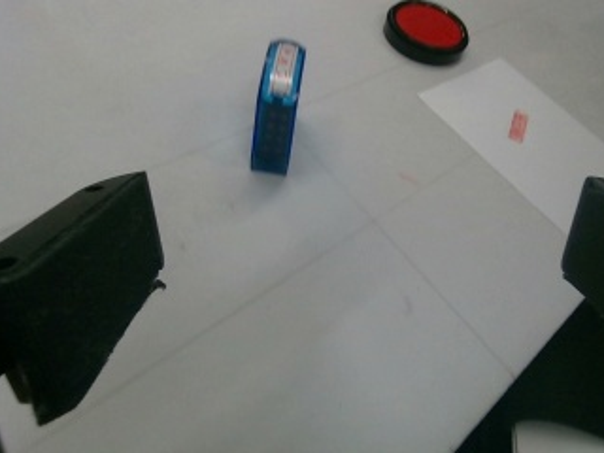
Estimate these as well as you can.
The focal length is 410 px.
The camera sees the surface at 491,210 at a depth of 246 mm.
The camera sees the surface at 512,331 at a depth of 205 mm.
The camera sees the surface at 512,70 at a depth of 326 mm.
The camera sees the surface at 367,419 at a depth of 174 mm.
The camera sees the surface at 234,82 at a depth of 271 mm.
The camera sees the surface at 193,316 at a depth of 187 mm.
